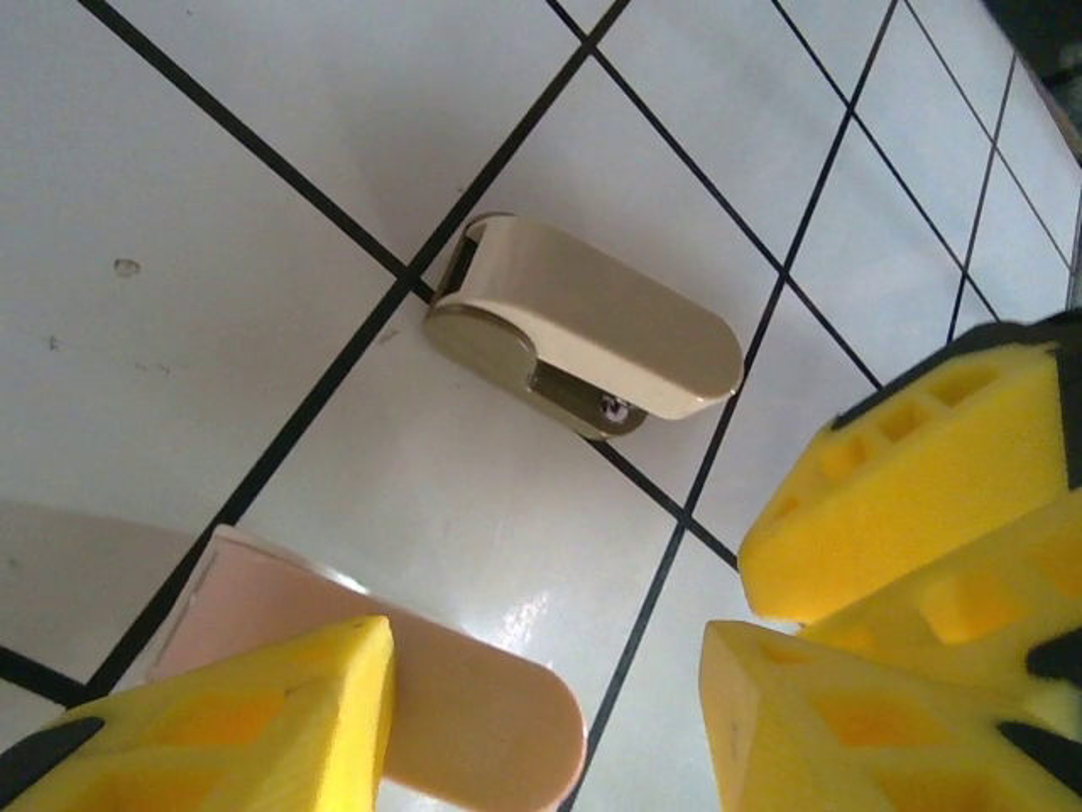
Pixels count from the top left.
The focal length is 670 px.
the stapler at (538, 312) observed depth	5.1 in
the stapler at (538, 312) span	2.5 in
